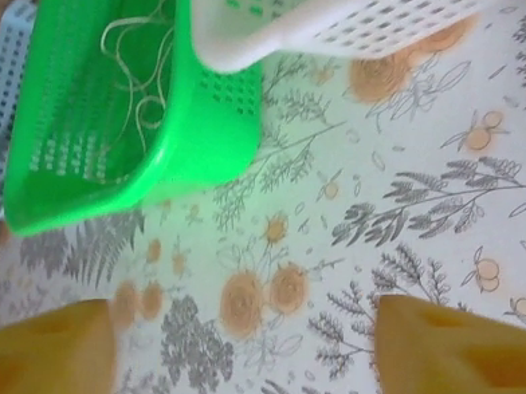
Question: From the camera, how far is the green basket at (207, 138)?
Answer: About 31.5 cm from the camera.

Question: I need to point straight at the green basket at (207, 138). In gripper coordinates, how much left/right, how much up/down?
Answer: It's 1.8 cm left and 6.9 cm down.

